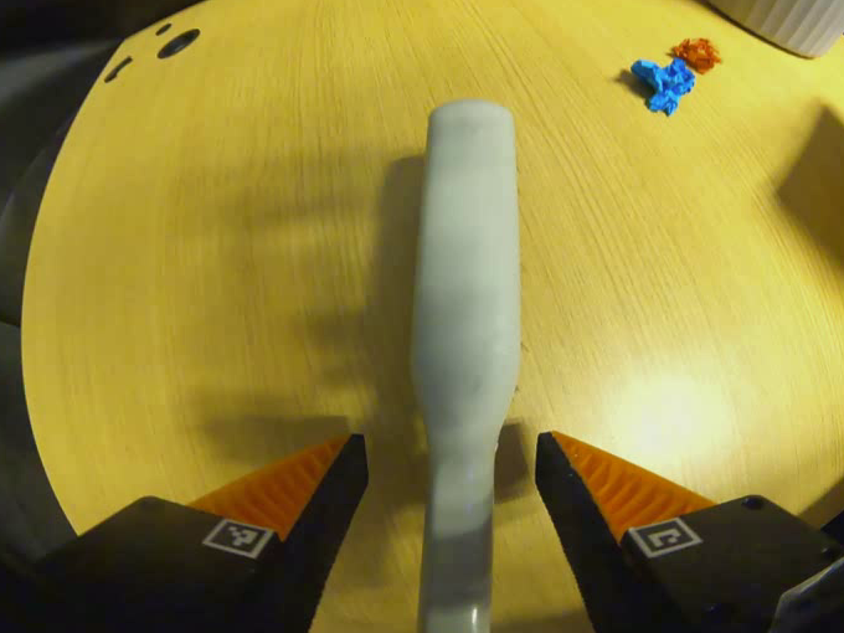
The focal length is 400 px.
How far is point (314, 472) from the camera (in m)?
0.10
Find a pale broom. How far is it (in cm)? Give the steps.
Pixel: (464, 243)
Edges: (415, 394), (513, 394)
Span in the image = 513 − 415 = 98 px
True span ≈ 2.9 cm
Distance from the camera = focal length × true span ÷ span in the image = 400 × 2.9 ÷ 98 = 11.8 cm
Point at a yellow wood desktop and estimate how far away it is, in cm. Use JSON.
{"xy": [245, 219], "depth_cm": 19.9}
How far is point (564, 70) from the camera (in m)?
0.21
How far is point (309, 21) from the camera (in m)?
0.24
